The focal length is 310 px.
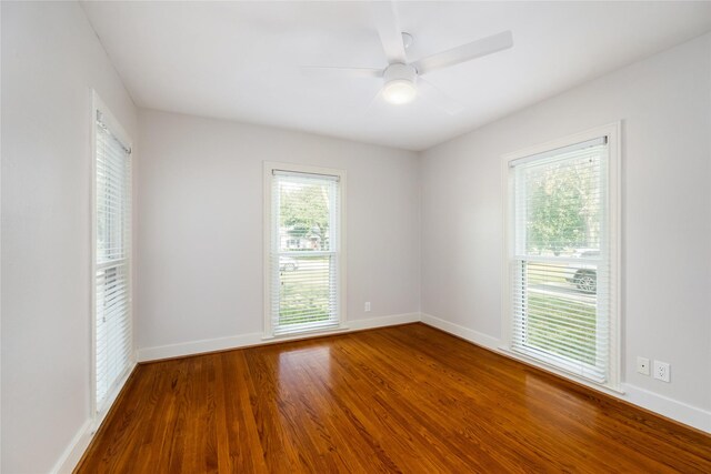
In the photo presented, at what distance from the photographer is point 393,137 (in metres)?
3.90

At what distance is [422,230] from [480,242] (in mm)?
1074

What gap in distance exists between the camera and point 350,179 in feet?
13.2

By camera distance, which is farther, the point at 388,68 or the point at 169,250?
the point at 169,250

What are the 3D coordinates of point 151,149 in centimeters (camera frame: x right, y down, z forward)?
(-201, -86, 306)

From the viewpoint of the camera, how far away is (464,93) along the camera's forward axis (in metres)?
2.69

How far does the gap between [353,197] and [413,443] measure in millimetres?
2838

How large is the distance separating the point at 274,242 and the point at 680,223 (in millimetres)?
3419

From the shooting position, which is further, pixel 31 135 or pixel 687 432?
pixel 687 432

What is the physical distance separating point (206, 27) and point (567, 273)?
10.8 ft

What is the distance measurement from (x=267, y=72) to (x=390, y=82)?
3.52 feet

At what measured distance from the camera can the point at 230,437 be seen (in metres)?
1.90

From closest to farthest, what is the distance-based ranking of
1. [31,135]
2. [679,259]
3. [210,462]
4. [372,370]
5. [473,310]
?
[31,135]
[210,462]
[679,259]
[372,370]
[473,310]

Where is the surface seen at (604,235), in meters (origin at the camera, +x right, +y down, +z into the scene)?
(1.94, -0.01, 2.43)

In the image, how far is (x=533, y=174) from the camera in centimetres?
300

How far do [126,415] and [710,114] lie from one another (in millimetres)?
4225

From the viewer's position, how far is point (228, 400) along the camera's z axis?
2.33m

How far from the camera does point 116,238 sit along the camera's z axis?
8.00ft

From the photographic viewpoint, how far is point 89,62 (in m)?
1.84

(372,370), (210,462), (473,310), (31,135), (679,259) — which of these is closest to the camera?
(31,135)

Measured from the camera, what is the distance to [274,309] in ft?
11.7

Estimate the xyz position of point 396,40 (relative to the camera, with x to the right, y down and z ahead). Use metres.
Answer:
(0.21, -1.03, 1.63)

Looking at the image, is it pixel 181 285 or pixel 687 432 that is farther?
pixel 181 285
